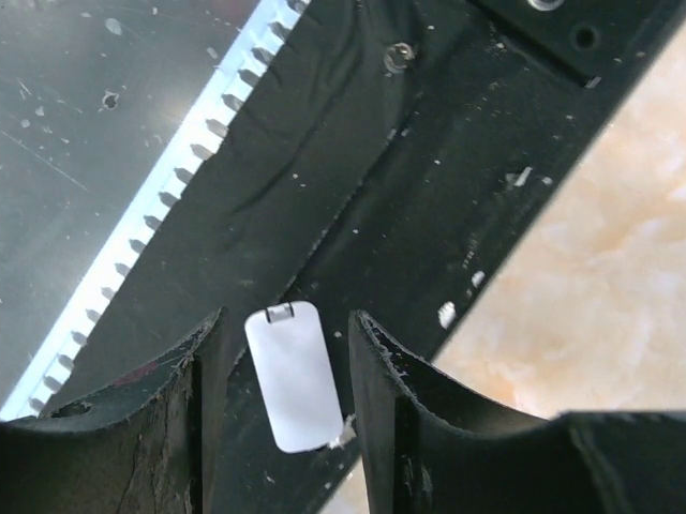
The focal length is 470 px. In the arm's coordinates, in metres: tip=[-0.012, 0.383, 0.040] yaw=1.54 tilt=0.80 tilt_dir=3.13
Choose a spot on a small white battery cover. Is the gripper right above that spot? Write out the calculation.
Small white battery cover: pixel (286, 343)
Going straight down, the gripper lands at: (291, 311)
Gap right in the picture ~ -0.002 m
Gap up in the picture ~ -0.012 m
Picture right, in the arm's axes = (cos(yaw), sin(yaw)) = (cos(1.54), sin(1.54)) = (0.031, 1.000)
Picture up, in the arm's axes = (-sin(yaw), cos(yaw)) = (-1.000, 0.031)
Move = gap right * picture right + gap up * picture up = -0.002 * (0.031, 1.000) + (-0.012) * (-1.000, 0.031) = (0.012, -0.002) m
New position = tip + move = (-0.012, 0.383) + (0.012, -0.002) = (0.000, 0.381) m
Length of the move = sqrt(0.012**2 + (-0.002)**2) = 0.012 m
Lined up (within 0.02 m)? 0.012 < 0.02, so yes
